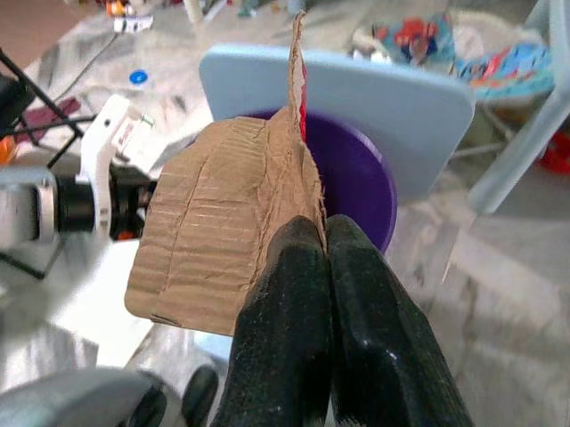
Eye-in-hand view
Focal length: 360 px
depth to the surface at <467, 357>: 856 millimeters
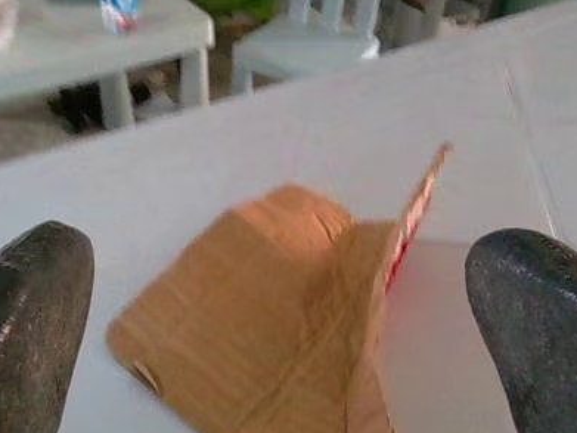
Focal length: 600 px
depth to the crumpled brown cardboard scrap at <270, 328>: 180 millimeters
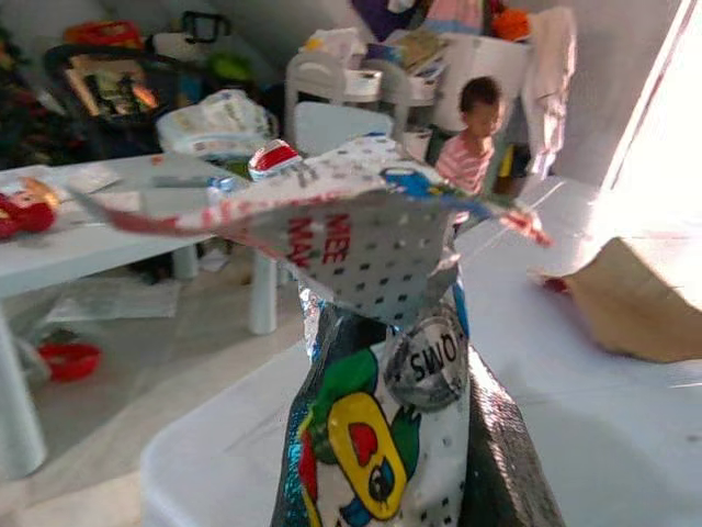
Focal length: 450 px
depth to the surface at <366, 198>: 67 millimeters
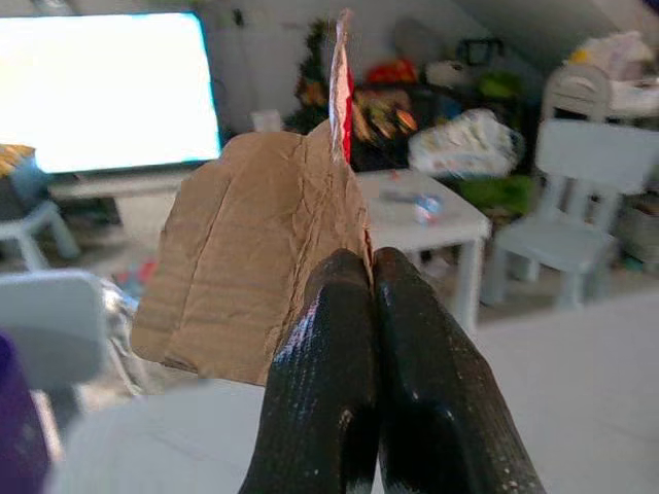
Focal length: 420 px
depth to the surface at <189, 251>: 149 millimeters
